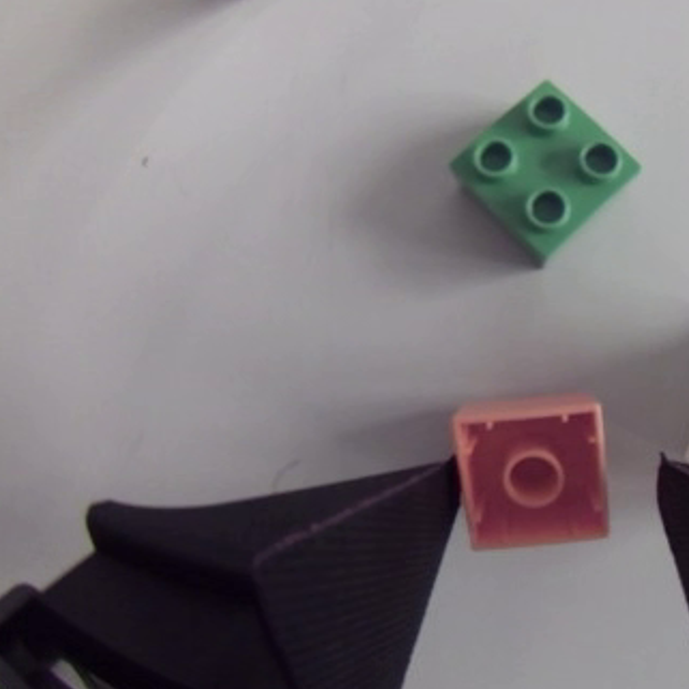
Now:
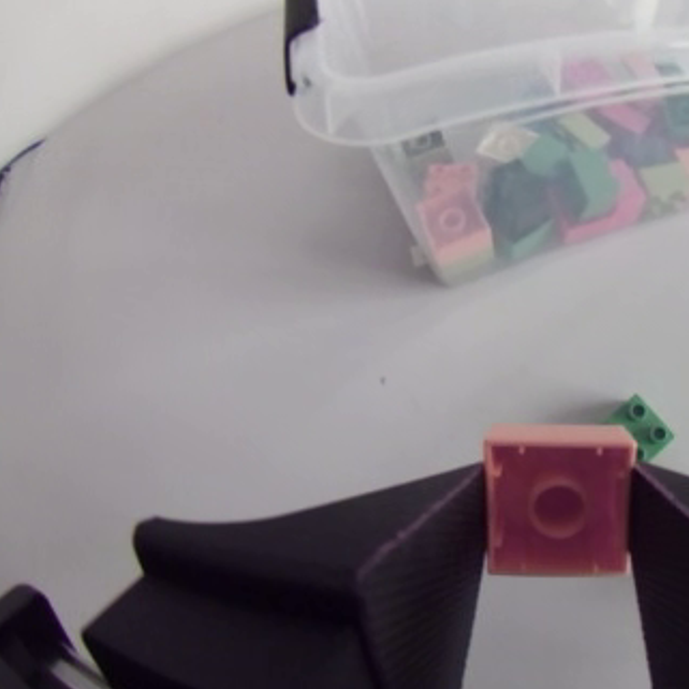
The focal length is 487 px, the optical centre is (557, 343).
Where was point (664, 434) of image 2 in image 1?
[613, 161]
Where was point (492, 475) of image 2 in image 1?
on the gripper
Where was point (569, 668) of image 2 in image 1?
[465, 638]
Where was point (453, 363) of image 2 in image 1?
[235, 102]
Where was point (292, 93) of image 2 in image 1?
out of view
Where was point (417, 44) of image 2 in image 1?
out of view
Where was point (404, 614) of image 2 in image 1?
on the gripper
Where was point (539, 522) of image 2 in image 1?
moved
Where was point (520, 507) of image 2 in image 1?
moved
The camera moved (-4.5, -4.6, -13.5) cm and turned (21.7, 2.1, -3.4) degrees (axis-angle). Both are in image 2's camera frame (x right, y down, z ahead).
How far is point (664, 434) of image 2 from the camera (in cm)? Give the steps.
Same point in image 1: (613, 161)
Lens distortion: too large to triangulate
Depth ≈ 24.2 cm
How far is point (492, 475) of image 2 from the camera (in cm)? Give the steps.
Same point in image 1: it moves with the camera, so can't triangulate
Depth ≈ 9.9 cm
